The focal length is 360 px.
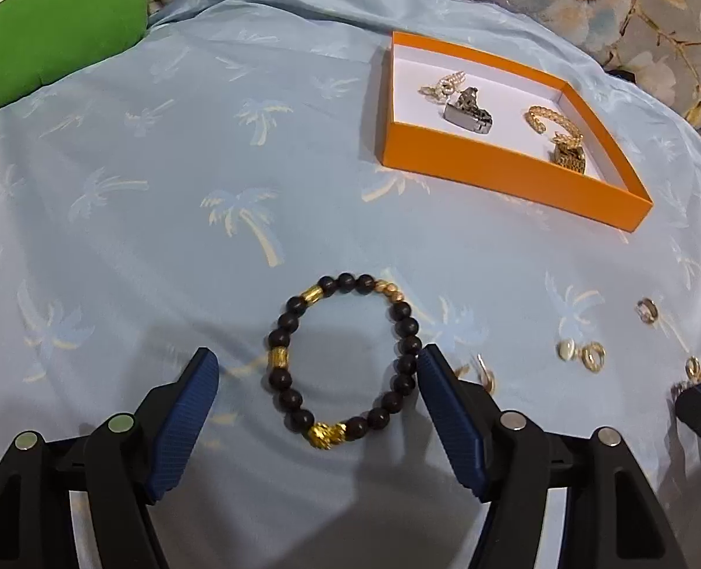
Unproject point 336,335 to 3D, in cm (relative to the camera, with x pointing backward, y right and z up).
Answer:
(-13.8, -0.5, -2.0)

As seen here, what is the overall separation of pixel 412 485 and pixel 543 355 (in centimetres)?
8.3

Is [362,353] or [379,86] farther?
[379,86]

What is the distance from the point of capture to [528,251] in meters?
0.181

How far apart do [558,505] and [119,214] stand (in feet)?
0.796

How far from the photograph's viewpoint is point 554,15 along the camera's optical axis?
33.9cm

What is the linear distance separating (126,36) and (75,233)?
0.348 metres

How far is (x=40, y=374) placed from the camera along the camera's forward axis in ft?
0.332

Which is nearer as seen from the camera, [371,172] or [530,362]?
[530,362]

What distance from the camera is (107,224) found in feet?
0.494

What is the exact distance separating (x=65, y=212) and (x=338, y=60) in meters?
0.280

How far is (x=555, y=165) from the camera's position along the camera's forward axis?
0.605 ft

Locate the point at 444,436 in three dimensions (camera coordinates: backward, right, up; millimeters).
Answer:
(-94, 27, -44)

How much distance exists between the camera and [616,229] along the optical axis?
0.211m

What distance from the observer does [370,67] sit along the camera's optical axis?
299 mm

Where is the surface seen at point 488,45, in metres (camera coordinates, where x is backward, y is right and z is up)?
(-0.331, 0.172, 0.275)

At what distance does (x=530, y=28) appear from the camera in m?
0.328

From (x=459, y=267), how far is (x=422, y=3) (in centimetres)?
36.3

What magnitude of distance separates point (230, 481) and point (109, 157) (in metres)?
0.202

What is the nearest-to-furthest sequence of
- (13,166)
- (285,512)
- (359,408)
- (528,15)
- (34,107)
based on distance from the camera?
(285,512) < (359,408) < (13,166) < (34,107) < (528,15)

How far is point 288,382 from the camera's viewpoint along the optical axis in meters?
0.120

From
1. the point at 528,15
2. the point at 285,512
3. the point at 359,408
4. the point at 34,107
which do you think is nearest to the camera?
the point at 285,512

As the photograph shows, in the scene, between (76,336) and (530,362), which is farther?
(530,362)
